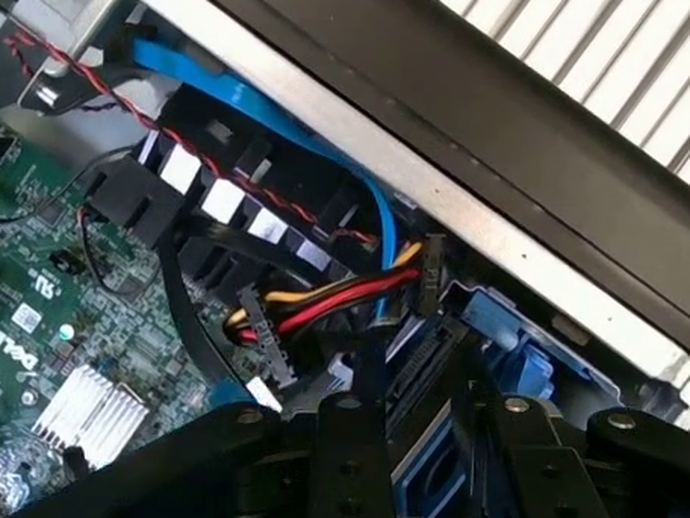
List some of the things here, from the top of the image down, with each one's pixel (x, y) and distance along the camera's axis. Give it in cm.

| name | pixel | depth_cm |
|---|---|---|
| blue flat cable | [229, 88] | 16.6 |
| black power connector | [432, 258] | 16.1 |
| silver heatsink | [94, 414] | 30.9 |

